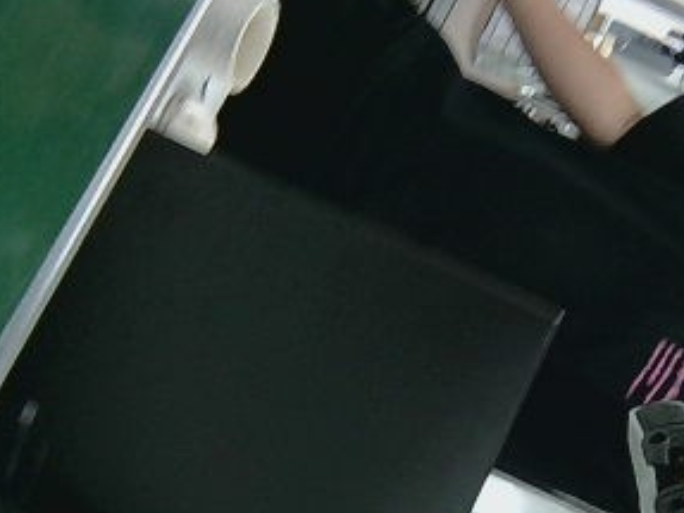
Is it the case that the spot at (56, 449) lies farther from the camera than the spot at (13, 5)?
yes
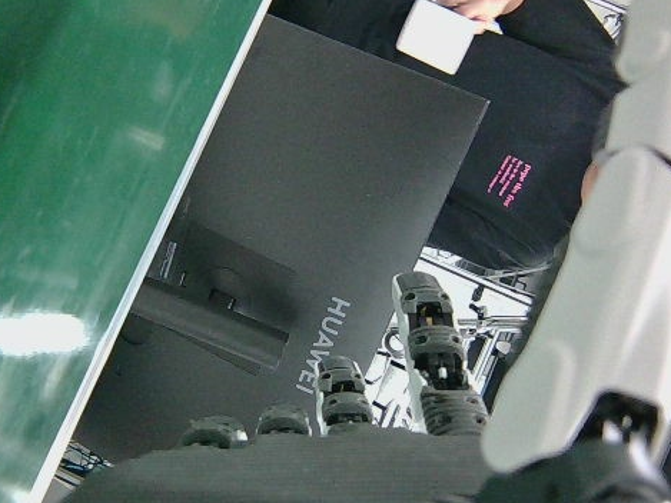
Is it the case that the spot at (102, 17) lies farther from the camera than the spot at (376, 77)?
no
